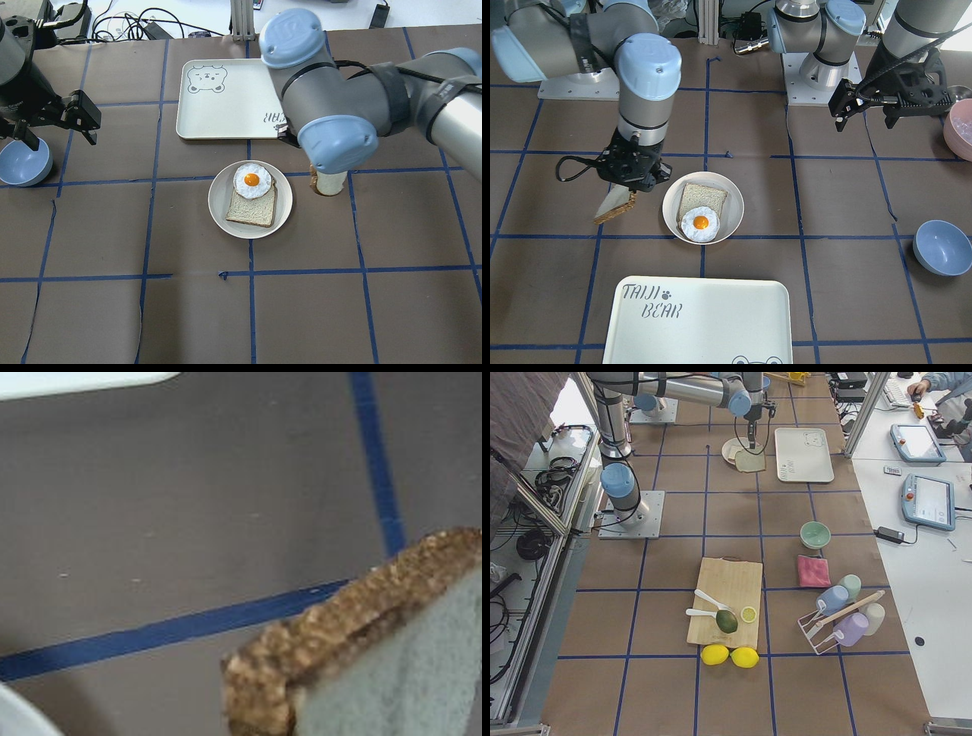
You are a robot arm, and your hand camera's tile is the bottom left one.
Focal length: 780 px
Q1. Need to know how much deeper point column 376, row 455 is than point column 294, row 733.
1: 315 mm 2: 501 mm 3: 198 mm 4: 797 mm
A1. 3

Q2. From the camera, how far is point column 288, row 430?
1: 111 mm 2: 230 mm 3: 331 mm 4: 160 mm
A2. 3

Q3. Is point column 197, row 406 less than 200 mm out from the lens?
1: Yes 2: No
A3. 2

